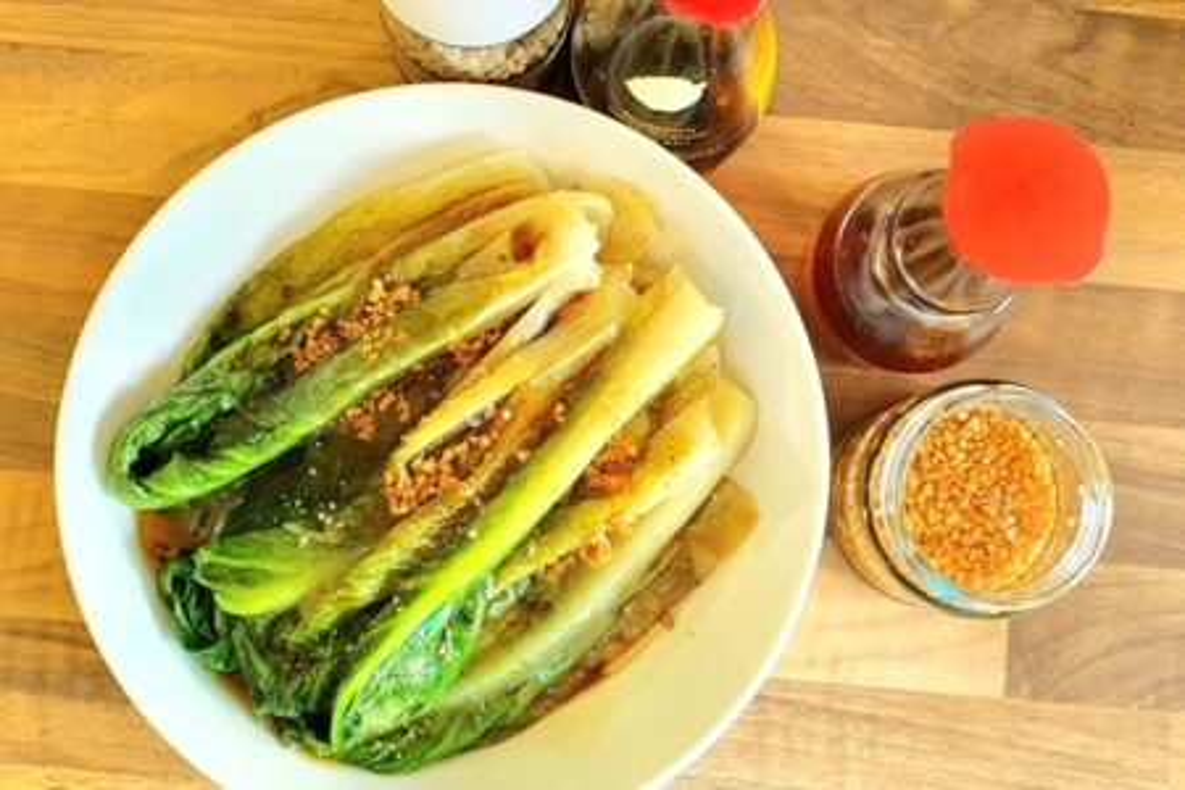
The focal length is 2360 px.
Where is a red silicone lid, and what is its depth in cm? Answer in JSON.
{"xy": [1025, 201], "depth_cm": 55.9}
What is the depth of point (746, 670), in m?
0.60
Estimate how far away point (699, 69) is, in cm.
61.1
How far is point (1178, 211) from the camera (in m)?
0.66
